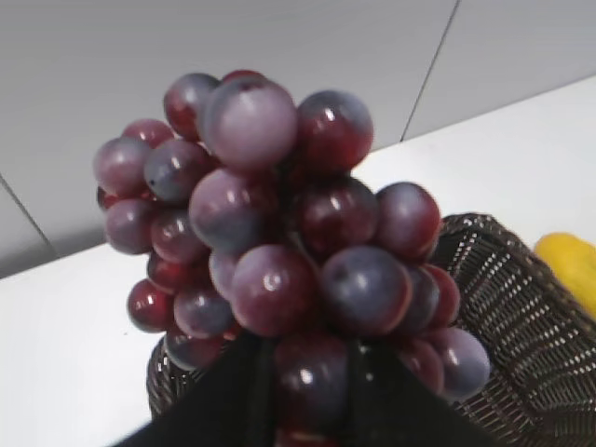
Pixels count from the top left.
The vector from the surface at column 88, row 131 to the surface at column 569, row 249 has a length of 51.0 cm.
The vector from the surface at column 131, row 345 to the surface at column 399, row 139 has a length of 47.7 cm.
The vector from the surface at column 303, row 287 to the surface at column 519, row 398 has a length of 41.0 cm.
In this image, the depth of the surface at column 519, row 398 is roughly 41.7 cm.
